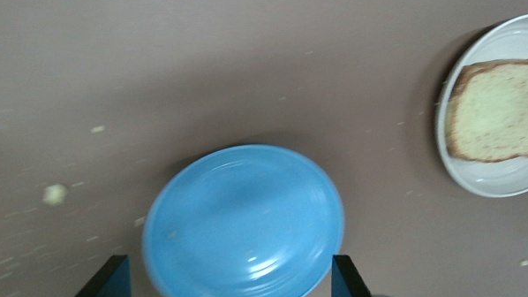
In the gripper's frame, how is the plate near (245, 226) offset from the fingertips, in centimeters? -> right by 0.2 cm, then down by 5.3 cm, then forward by 19.1 cm
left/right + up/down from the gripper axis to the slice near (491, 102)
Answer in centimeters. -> right by 26.2 cm, then up by 7.6 cm
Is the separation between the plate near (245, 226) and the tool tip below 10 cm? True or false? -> false
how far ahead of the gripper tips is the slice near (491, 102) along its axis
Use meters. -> 0.204 m
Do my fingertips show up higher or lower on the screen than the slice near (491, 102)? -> lower
